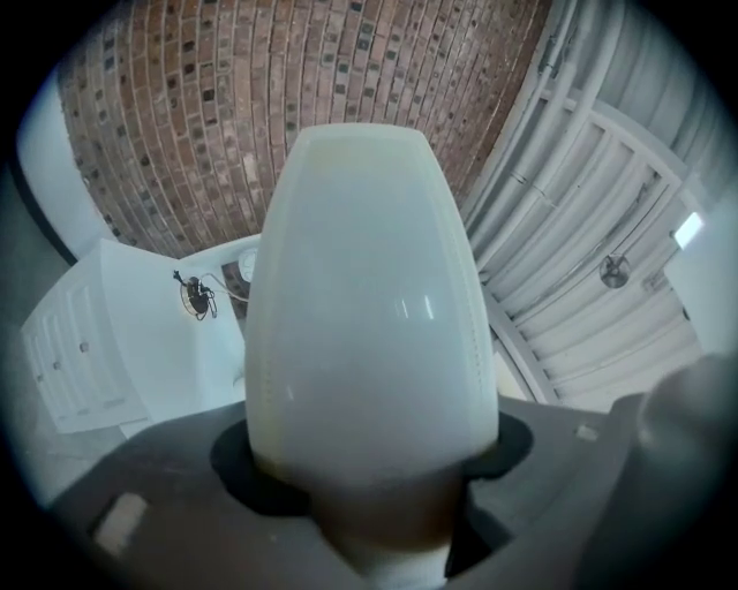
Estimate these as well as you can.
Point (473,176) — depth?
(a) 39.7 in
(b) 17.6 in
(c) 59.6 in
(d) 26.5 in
(a) 39.7 in
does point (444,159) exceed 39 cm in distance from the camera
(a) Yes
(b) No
(a) Yes
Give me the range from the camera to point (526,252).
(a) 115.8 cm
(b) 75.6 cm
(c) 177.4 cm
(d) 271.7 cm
(a) 115.8 cm
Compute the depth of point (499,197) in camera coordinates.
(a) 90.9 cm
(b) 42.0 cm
(a) 90.9 cm
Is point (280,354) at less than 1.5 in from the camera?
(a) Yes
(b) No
(b) No
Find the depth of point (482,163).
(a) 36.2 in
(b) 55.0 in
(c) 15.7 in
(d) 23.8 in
(a) 36.2 in
